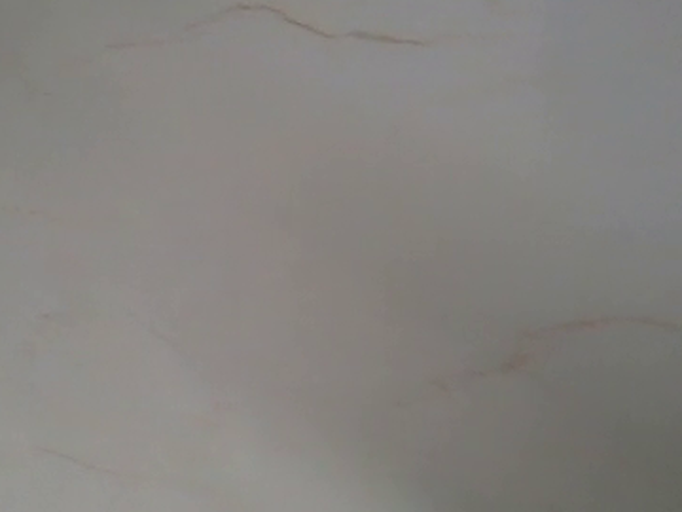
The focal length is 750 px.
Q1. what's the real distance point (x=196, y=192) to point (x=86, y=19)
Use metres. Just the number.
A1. 0.099

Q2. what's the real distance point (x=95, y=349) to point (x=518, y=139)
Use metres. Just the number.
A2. 0.141

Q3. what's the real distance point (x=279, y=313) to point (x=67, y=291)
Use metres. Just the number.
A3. 0.074

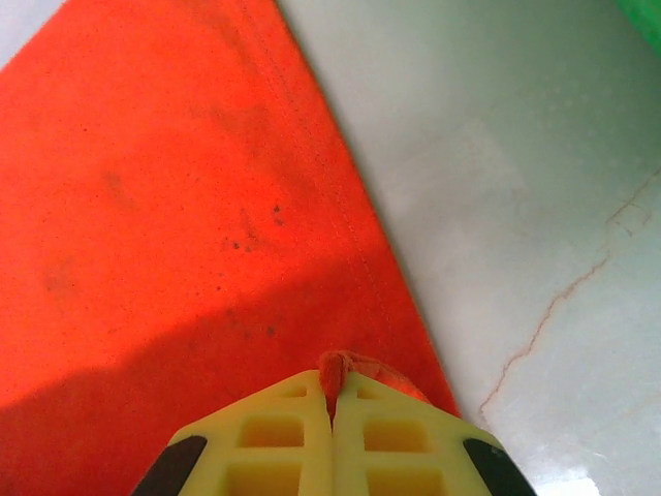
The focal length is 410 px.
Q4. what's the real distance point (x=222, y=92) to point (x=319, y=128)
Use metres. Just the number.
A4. 0.047

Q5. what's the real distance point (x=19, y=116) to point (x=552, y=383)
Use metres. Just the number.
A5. 0.277

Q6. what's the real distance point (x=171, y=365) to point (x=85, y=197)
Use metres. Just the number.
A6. 0.094

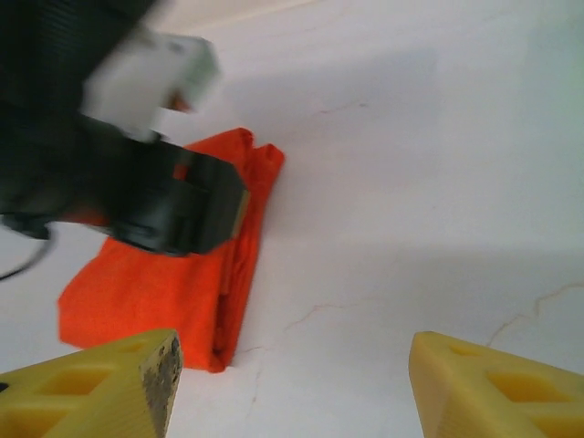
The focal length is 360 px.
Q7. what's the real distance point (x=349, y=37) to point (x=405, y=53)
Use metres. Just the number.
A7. 0.084

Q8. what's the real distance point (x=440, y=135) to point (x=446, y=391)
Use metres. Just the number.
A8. 0.271

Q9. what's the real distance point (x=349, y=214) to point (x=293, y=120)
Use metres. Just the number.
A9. 0.141

